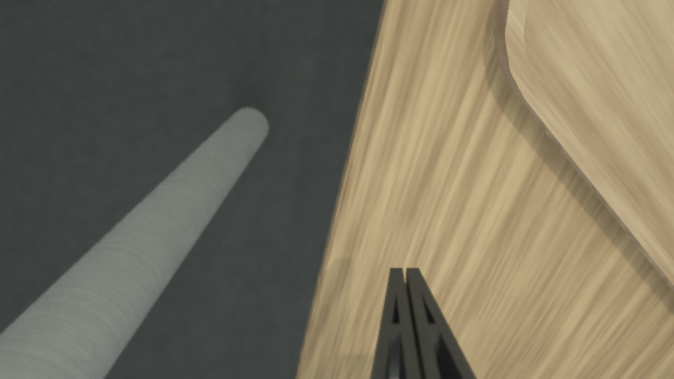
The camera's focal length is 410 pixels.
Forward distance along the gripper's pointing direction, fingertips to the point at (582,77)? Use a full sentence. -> Looking down the gripper's axis, the fingertips are behind the point at (582,77) by 7.7 cm.
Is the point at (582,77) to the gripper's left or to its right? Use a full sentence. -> To reach the point at (582,77), the hand has to go right.
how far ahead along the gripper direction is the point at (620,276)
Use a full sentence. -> The fingertips would draw even with the point at (620,276) after a forward move of 8.4 cm.
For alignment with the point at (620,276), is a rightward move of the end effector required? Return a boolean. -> True
